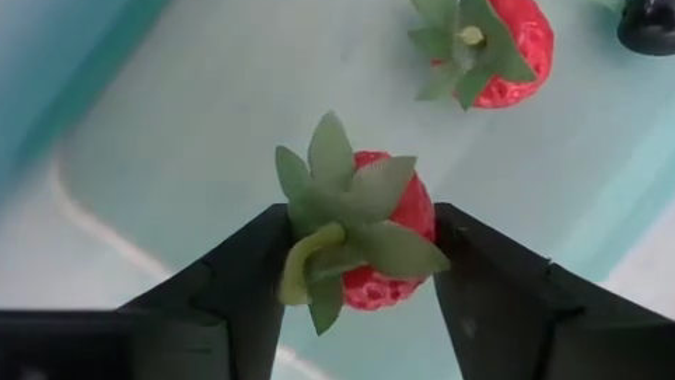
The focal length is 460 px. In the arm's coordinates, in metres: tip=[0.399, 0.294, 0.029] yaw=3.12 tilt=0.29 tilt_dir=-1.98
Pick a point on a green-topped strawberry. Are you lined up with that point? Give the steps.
Green-topped strawberry: at (363, 258)
Where the gripper would land: (363, 225)
Offset right in the image ≈ -0.005 m
Offset up in the image ≈ 0.000 m
Image right, in the arm's axes = (cos(yaw), sin(yaw)) = (cos(3.12), sin(3.12)) = (-1.000, 0.022)
Image up, in the arm's axes = (-sin(yaw), cos(yaw)) = (-0.022, -1.000)
Move = offset right * image right + offset up * image up = -0.005 * (-1.000, 0.022) + 0.000 * (-0.022, -1.000) = (0.005, 0.000) m
Target = tip + move = (0.399, 0.294) + (0.005, 0.000) = (0.404, 0.294) m
Length of the move = sqrt(0.005^2 + 0.000^2) = 0.005 m
Lined up (within 0.02 m)? 0.005 < 0.02, so yes
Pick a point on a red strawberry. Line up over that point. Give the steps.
Red strawberry: at (376, 290)
Where the gripper would land: (363, 225)
Offset right in the image ≈ -0.002 m
Offset up in the image ≈ -0.008 m
Image right, in the arm's axes = (cos(yaw), sin(yaw)) = (cos(3.12), sin(3.12)) = (-1.000, 0.022)
Image up, in the arm's axes = (-sin(yaw), cos(yaw)) = (-0.022, -1.000)
Move = offset right * image right + offset up * image up = -0.002 * (-1.000, 0.022) + (-0.008) * (-0.022, -1.000) = (0.002, 0.008) m
Target = tip + move = (0.399, 0.294) + (0.002, 0.008) = (0.401, 0.302) m
Length of the move = sqrt(0.002^2 + 0.008^2) = 0.008 m
Lined up before moving (within 0.02 m)? 0.008 < 0.02, so yes
